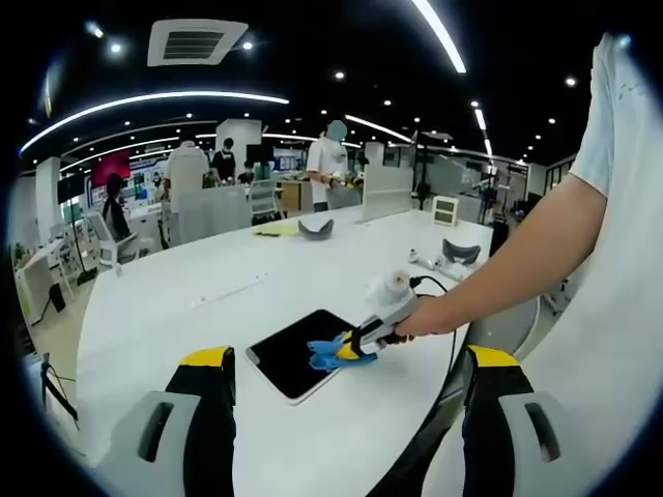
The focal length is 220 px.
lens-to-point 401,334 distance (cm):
32.8
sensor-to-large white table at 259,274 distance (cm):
69.1
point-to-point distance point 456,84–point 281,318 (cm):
443.6
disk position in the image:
no disk in this image
